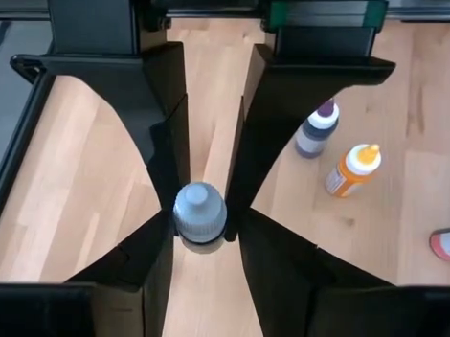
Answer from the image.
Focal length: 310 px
[request] To start with the leftmost of the two items in the image, which should the arm pick up, the tiny bottle at pixel [199, 209] or the small bottle at pixel [349, 174]?
[reply] the tiny bottle
[request] Reading the picture like a line of English text, which of the tiny bottle at pixel [199, 209] or the small bottle at pixel [349, 174] would you reach last?
[reply] the small bottle
